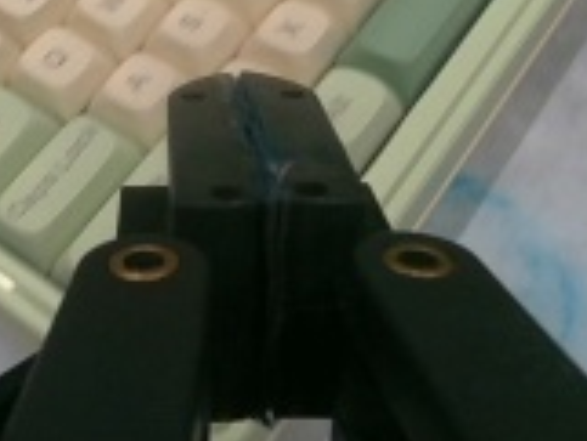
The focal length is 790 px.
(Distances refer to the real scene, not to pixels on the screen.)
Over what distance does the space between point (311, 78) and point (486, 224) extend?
0.163 ft

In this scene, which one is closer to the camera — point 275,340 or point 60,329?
point 60,329

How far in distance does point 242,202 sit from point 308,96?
0.034m

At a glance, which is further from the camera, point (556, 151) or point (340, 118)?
point (556, 151)

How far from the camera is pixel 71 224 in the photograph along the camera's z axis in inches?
5.83

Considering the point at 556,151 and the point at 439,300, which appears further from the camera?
the point at 556,151

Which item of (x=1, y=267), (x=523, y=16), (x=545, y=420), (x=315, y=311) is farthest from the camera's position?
(x=523, y=16)

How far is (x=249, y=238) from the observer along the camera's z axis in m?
0.087

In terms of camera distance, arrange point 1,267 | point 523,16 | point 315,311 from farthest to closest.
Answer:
point 523,16
point 1,267
point 315,311

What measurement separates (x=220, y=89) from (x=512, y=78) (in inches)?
3.45

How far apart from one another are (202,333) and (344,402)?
0.082 ft

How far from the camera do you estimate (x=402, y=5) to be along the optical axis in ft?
0.558

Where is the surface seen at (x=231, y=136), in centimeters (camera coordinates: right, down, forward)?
(-0.8, -1.1, 10.1)

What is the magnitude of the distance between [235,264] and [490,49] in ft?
0.350

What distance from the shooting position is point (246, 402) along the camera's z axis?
0.295 feet

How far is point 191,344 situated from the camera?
0.067 metres

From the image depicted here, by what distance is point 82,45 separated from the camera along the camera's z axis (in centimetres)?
16.4

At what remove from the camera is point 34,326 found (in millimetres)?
144

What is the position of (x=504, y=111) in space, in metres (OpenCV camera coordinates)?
(0.048, -0.026, 0.190)

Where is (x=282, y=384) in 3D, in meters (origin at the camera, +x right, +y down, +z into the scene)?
(-0.002, 0.018, 0.089)

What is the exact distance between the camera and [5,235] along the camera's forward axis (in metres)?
0.148

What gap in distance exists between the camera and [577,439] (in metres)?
0.060
